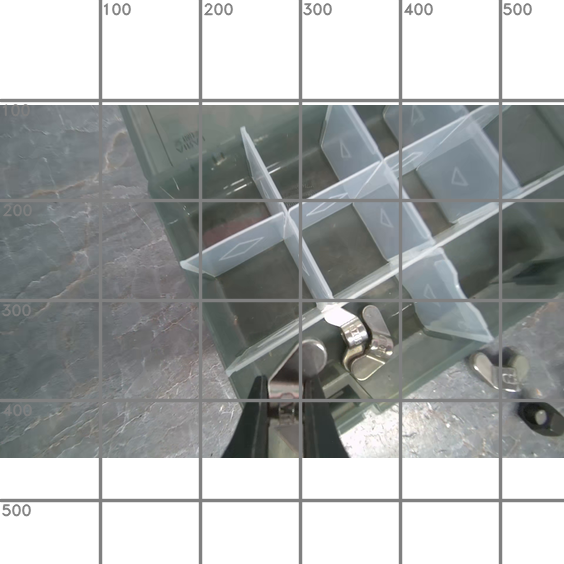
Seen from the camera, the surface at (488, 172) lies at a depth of 14 centimetres.
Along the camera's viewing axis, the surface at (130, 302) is 17 centimetres out.
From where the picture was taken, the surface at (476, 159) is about 14 centimetres away.
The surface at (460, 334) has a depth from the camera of 13 centimetres.
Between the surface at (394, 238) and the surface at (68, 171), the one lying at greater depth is the surface at (68, 171).
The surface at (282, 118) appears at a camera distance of 15 centimetres.
